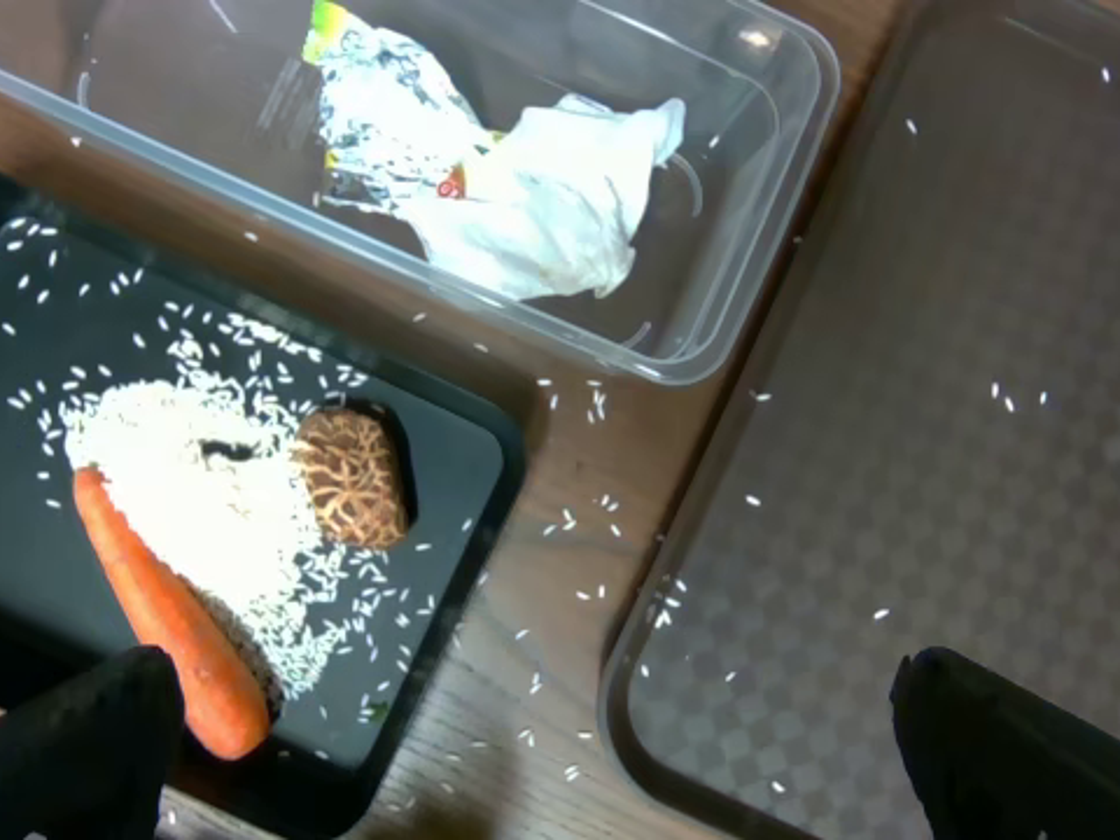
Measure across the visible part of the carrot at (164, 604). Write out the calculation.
True span ≈ 14.0 cm
Opposite edges: (85, 469), (249, 749)
Span in pixels = √((249 - 85)² + (749 - 469)²) = 324 px
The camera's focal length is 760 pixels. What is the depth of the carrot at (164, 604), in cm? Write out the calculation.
Distance = focal length × true span / span in pixels = 760 × 14.0 / 324 = 32.8 cm
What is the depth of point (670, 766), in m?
0.335
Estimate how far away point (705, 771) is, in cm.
33.5
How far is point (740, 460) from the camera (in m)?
0.341
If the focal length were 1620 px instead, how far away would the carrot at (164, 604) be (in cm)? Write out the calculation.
Distance = focal length × true span / span in pixels = 1620 × 14.0 / 324 = 70.0 cm
